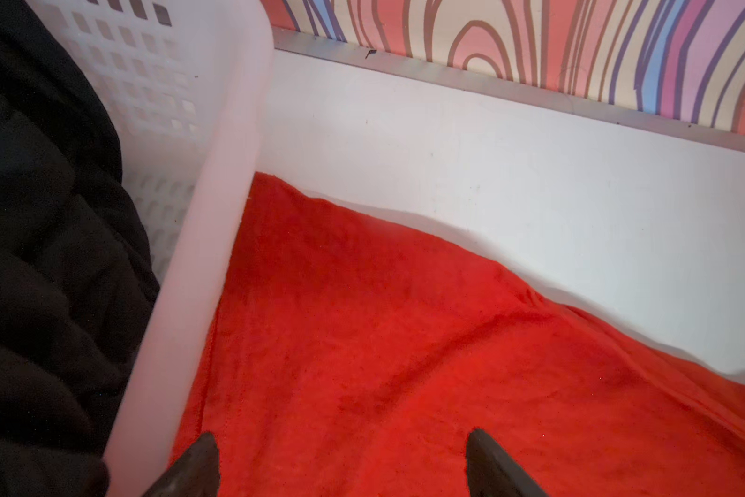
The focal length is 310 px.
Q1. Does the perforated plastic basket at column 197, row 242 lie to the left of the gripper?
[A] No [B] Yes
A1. B

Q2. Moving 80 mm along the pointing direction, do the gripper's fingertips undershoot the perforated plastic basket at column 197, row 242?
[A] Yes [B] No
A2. B

